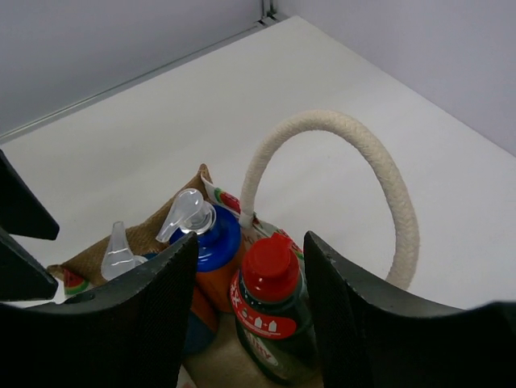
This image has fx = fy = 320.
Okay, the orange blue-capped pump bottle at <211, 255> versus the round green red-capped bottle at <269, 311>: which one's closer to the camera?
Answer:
round green red-capped bottle
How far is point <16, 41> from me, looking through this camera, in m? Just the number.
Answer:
0.506
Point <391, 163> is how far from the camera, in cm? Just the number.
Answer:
13.3
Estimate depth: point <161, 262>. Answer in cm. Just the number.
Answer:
10.6
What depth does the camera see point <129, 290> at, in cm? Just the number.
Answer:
8.3
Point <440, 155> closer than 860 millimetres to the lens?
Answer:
yes
